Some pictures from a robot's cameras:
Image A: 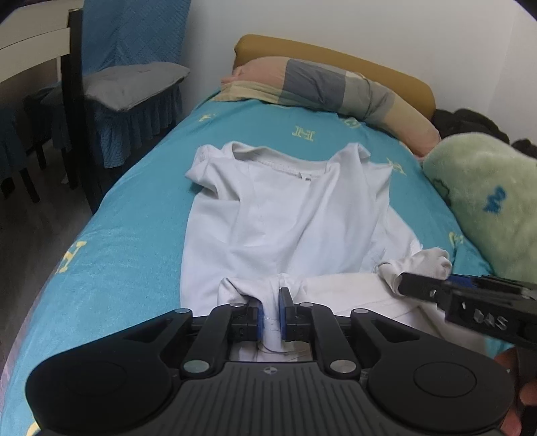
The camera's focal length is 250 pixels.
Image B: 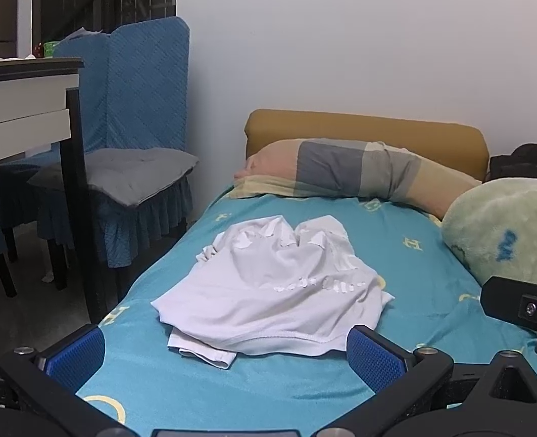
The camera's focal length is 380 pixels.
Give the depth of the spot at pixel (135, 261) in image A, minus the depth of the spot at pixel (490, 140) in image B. -95.1 centimetres
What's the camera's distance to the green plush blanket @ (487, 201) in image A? 30.6 centimetres
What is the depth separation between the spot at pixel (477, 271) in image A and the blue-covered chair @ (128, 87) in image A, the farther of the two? 25.9 centimetres
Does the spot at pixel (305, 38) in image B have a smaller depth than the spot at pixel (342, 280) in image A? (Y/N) N
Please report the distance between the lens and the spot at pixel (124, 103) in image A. 52.6 centimetres
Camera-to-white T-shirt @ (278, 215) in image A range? 22.6 centimetres
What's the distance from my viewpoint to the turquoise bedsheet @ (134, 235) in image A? 22.4 centimetres
